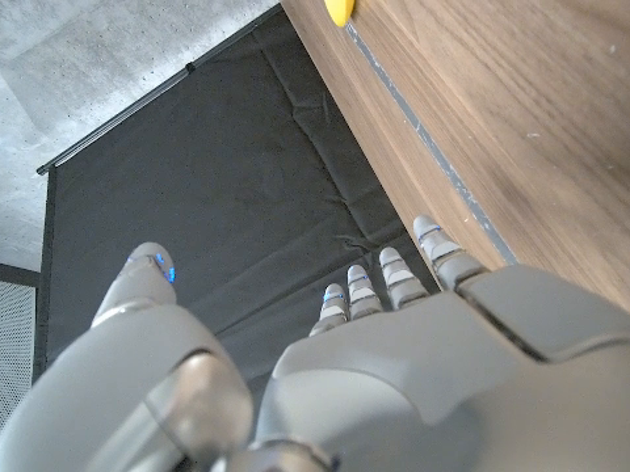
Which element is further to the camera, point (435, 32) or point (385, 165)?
point (385, 165)

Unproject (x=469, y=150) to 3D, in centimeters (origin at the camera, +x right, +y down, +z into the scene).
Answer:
(11.9, -6.1, 22.5)

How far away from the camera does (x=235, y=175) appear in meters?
0.696

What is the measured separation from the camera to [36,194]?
1065 millimetres

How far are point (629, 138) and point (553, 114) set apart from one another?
0.035 m

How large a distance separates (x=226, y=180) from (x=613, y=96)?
2.209ft

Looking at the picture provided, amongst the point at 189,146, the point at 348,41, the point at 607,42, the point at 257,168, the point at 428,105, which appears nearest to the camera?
the point at 607,42

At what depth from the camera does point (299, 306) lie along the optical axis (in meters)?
0.523

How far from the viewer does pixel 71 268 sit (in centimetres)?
74.8

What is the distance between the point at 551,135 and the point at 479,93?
0.182 ft

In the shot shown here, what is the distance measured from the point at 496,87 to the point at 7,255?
1663 millimetres

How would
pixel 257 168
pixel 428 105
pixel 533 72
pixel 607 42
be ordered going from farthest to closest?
pixel 257 168 → pixel 428 105 → pixel 533 72 → pixel 607 42

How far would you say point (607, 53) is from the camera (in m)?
0.110

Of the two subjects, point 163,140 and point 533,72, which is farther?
point 163,140

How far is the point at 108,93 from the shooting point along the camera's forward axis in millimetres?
926

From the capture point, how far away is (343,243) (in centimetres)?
54.6

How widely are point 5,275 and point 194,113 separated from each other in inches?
41.60

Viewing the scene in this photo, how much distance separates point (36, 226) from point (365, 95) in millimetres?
1362

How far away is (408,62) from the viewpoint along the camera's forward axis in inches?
10.16

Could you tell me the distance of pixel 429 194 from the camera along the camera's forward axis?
34.4cm

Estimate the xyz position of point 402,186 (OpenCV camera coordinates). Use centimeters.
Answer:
(13.1, -6.7, 43.7)

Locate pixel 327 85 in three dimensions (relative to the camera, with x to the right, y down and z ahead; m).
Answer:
(0.029, -0.310, 0.666)
